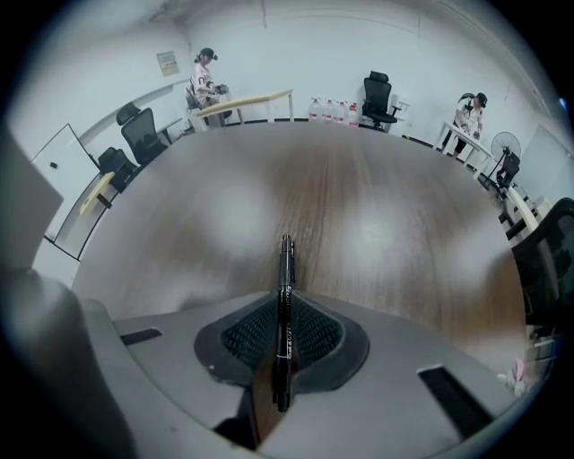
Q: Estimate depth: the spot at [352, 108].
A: Roughly 134.0 centimetres from the viewpoint.
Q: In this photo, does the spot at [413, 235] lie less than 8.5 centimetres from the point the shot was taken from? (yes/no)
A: No.
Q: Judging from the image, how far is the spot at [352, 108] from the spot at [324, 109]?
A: roughly 44.2 centimetres
